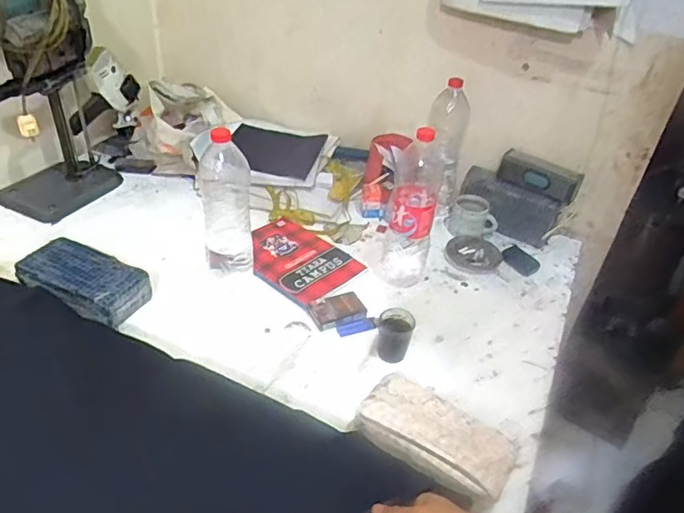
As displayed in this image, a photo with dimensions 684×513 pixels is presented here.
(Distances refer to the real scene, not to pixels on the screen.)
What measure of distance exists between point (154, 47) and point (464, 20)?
89.4 centimetres

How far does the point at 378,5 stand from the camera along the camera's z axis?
1.252m

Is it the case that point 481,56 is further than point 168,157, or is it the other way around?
point 168,157

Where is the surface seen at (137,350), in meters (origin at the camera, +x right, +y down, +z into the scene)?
(-0.303, 0.139, 0.815)

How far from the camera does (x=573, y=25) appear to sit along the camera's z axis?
1099 millimetres

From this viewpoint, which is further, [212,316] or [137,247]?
[137,247]

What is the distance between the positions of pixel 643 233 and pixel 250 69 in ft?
5.578

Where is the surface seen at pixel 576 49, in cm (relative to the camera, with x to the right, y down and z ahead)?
(48.1, -42.5, 113.3)

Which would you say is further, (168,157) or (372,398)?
(168,157)

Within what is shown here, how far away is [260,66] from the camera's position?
1466mm

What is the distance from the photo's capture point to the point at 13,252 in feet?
3.481

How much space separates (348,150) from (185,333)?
0.721 m

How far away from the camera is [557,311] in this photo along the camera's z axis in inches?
44.01

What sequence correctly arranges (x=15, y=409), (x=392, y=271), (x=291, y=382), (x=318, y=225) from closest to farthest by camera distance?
1. (x=15, y=409)
2. (x=291, y=382)
3. (x=392, y=271)
4. (x=318, y=225)

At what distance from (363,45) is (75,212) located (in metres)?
0.768

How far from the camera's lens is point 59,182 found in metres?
1.317

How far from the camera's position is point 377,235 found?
123.5 centimetres

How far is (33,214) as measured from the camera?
1.207 m

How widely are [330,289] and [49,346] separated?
482 mm

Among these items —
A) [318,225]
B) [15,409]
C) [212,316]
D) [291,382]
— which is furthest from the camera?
[318,225]

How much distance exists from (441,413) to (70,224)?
864 millimetres

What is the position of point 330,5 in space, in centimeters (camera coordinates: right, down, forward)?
(-2.7, -59.2, 130.2)

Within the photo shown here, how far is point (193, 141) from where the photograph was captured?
1323 mm
